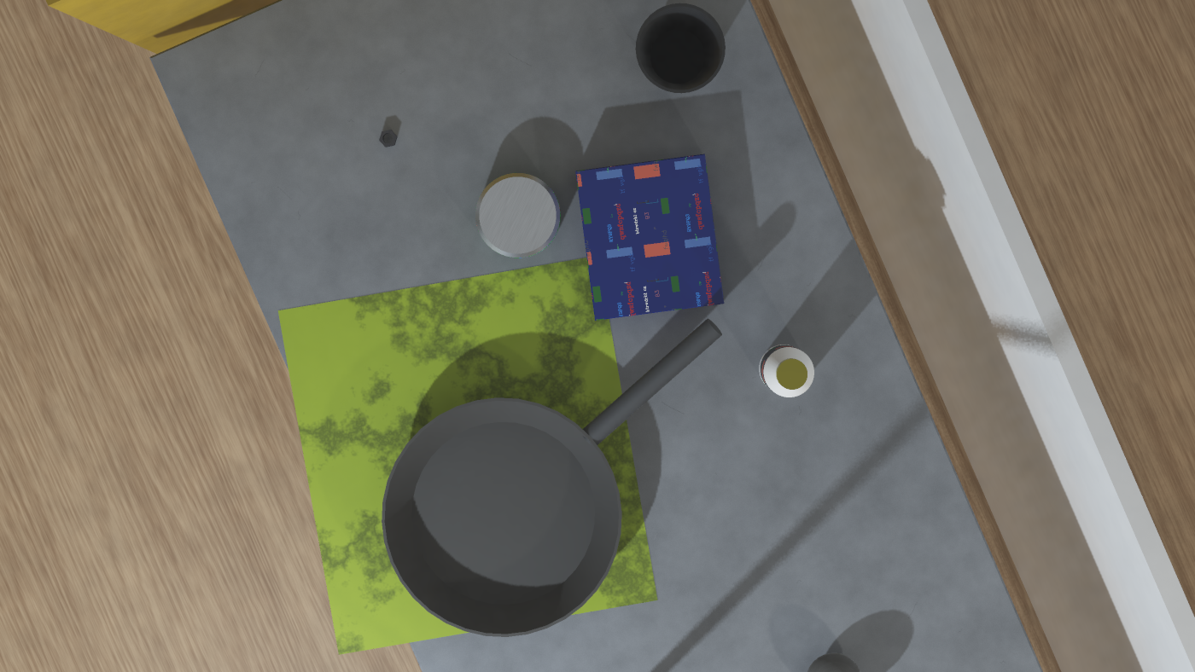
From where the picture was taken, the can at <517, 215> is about 8 feet away.
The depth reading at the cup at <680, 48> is 8 feet.
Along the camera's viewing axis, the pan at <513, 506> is 8 feet out.
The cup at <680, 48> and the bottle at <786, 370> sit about 1 foot from each other.
